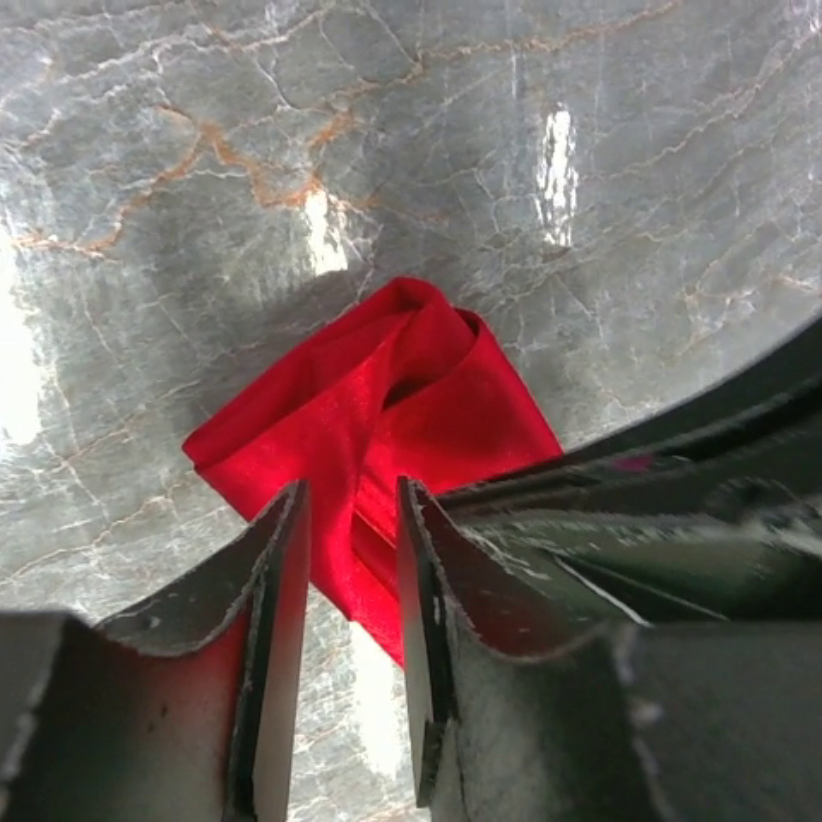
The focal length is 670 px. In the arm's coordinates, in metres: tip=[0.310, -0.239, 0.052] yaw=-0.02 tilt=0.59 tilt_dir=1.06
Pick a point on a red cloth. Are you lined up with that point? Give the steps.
Red cloth: at (408, 389)
Where the gripper would land: (330, 464)
Offset right in the image ~ 0.023 m
Offset up in the image ~ 0.014 m
Image right, in the arm's axes = (cos(yaw), sin(yaw)) = (cos(-0.02), sin(-0.02)) = (1.000, -0.020)
Image up, in the arm's axes = (-sin(yaw), cos(yaw)) = (0.020, 1.000)
Move = offset right * image right + offset up * image up = 0.023 * (1.000, -0.020) + 0.014 * (0.020, 1.000) = (0.023, 0.014) m
Goal = tip + move = (0.310, -0.239) + (0.023, 0.014) = (0.333, -0.225) m
Distance to move = sqrt(0.023**2 + 0.014**2) = 0.027 m
Lined up (within 0.02 m)? 0.027 >= 0.02, so no
